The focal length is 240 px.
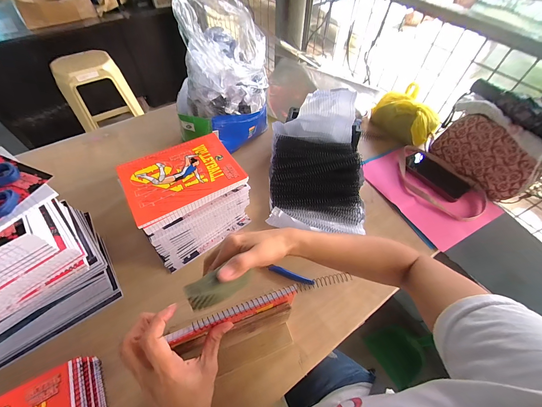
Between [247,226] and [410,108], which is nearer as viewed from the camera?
[247,226]

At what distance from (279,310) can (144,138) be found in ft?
2.196

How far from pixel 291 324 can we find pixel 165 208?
298 mm

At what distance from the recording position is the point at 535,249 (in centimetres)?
67.3

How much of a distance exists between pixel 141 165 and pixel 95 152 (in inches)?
13.64

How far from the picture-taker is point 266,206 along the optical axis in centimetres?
57.1

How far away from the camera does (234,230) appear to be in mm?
540

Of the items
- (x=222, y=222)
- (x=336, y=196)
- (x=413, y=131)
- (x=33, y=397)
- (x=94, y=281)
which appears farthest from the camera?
(x=413, y=131)

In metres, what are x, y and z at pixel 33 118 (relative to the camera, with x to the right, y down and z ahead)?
(-1.872, -0.665, 1.885)

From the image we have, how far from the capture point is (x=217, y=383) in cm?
37.9

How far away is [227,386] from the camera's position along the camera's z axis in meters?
0.379

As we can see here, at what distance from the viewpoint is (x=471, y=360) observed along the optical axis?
206mm

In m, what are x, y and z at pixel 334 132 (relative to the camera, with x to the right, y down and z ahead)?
(0.164, -0.182, 0.616)

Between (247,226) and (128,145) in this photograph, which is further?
(128,145)

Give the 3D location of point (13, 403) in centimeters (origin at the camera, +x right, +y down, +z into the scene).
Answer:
(-33.2, 25.7, 30.9)

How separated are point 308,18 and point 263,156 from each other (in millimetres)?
686

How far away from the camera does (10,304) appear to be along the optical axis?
0.322 m

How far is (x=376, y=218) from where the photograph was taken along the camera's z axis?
0.558 meters

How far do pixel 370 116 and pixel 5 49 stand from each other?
7.707 ft

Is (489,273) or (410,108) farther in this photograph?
(489,273)

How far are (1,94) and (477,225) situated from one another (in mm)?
2780

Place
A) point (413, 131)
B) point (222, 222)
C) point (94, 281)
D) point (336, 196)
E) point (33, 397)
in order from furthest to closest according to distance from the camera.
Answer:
point (413, 131)
point (336, 196)
point (222, 222)
point (94, 281)
point (33, 397)

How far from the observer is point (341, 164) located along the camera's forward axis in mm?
585
